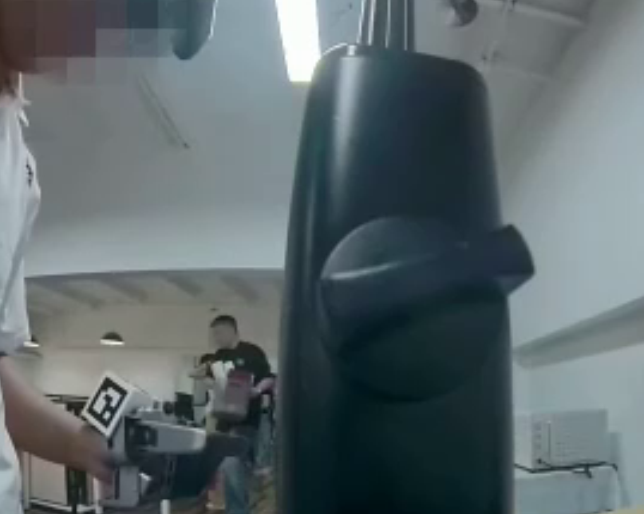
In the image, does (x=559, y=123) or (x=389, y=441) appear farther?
(x=559, y=123)

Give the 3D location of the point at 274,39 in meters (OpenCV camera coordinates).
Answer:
(-0.366, -1.485, 2.468)

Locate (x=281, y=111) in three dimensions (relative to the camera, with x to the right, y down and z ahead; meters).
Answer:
(-0.354, -1.203, 3.082)

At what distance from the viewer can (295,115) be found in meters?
3.115

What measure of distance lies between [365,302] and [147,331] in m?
6.223

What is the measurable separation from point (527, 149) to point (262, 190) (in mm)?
2268

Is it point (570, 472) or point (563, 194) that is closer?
point (570, 472)

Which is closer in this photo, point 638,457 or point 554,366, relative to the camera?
point 638,457

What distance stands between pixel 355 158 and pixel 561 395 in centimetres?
241.6

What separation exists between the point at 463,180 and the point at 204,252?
10.980ft

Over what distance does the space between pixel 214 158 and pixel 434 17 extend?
2269 mm

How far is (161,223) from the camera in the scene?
3.405 m

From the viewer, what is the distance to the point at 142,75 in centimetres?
278.3

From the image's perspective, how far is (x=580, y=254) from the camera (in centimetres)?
167.4

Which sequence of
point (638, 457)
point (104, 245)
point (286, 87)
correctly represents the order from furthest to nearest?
point (104, 245), point (286, 87), point (638, 457)

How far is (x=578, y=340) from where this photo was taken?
171.4 cm

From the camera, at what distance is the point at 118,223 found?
344.7cm

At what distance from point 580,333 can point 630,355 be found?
0.466 meters

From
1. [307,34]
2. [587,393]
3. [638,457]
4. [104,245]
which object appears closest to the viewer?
[638,457]

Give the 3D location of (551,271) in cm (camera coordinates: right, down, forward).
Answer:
(141.9, 3.1, 198.8)

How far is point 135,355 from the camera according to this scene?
17.727 ft

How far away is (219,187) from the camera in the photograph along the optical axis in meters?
3.491

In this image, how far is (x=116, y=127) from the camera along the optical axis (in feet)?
11.074
